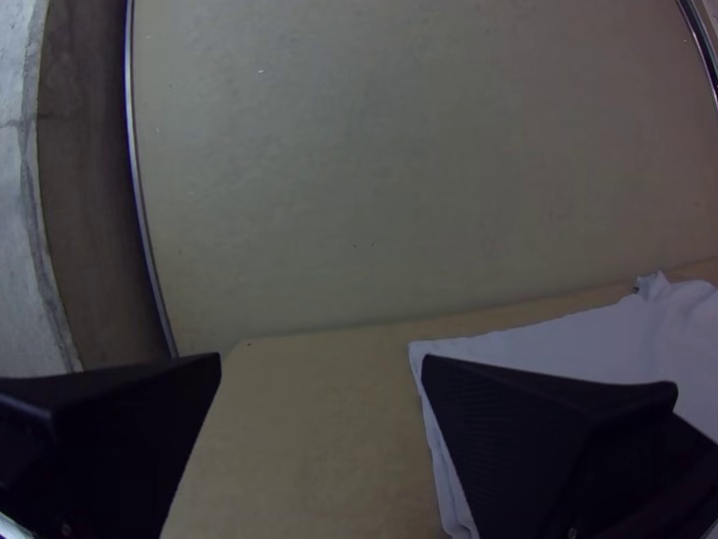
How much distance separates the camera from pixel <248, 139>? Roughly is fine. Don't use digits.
Five hundred forty-one millimetres

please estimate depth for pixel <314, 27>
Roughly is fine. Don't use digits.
Four hundred ninety-seven millimetres

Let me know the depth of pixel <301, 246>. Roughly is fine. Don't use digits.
Five hundred seventy-seven millimetres

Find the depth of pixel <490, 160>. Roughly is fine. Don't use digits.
Five hundred thirty-nine millimetres

